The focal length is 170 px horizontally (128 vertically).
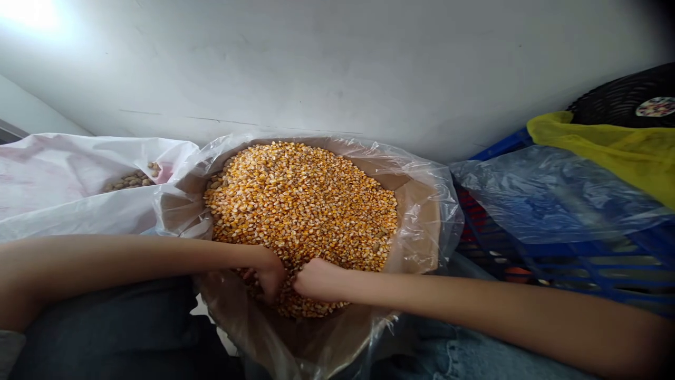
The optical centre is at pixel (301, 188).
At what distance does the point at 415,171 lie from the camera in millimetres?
345

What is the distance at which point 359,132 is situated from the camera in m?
0.394

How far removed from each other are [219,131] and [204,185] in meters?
0.236

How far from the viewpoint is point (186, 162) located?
307 millimetres

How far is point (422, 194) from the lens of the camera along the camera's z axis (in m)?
0.330

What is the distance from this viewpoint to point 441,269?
222 mm

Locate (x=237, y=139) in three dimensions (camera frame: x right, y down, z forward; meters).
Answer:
(-0.135, -0.139, 0.352)

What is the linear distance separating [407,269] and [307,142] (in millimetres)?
376

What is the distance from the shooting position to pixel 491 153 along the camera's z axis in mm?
367

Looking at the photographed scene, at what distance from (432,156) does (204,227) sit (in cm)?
56.8

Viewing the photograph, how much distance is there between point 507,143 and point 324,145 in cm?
36.8

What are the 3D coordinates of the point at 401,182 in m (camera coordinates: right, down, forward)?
(0.255, -0.019, 0.424)

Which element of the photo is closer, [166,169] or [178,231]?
[178,231]

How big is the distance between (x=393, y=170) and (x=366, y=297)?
321mm

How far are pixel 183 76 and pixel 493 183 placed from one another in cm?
64.7

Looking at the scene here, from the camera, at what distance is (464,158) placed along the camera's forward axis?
43.9 cm

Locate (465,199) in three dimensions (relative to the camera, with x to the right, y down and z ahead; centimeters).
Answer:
(41.4, 3.8, 41.8)

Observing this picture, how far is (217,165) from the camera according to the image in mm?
328

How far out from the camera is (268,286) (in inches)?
9.66
